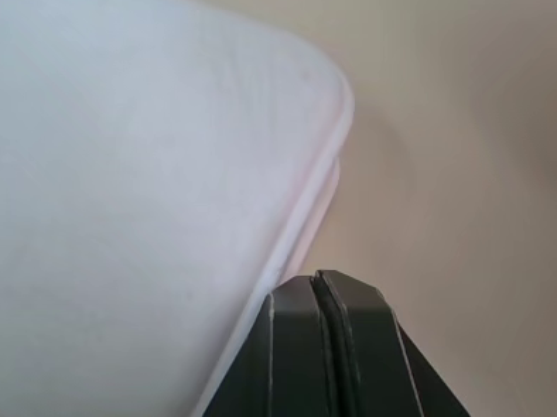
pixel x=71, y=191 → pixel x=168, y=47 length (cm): 3.8
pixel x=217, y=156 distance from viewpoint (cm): 10.3
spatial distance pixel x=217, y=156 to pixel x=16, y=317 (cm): 4.4
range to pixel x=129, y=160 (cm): 10.2
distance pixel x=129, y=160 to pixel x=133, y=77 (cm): 2.0
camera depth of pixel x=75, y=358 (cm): 8.3
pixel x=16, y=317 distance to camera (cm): 8.5
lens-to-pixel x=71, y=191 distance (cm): 9.7
